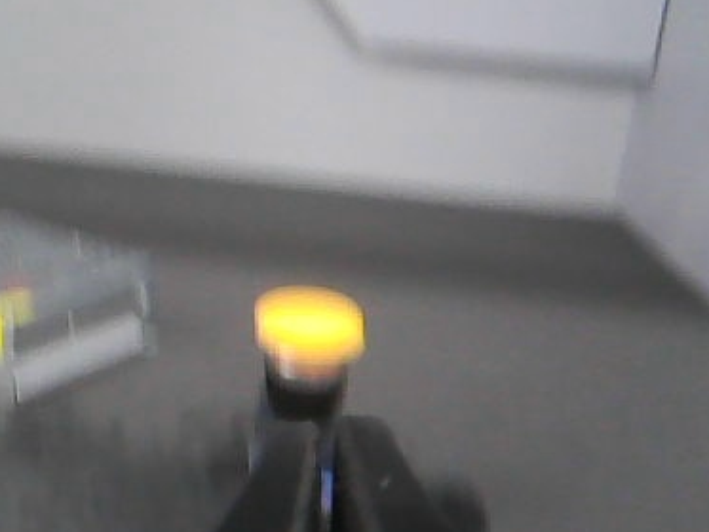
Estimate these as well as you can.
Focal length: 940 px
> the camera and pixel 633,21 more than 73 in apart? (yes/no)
no
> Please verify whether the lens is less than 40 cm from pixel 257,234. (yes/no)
no
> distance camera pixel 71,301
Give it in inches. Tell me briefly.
The estimated depth of pixel 71,301 from the camera is 17.5 in.
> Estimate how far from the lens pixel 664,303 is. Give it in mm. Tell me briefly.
Pixel 664,303 is at a depth of 655 mm.
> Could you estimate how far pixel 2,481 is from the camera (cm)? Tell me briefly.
The depth of pixel 2,481 is 35.2 cm.
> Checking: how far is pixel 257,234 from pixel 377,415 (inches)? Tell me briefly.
The segment joining pixel 257,234 and pixel 377,415 has a length of 11.8 in.
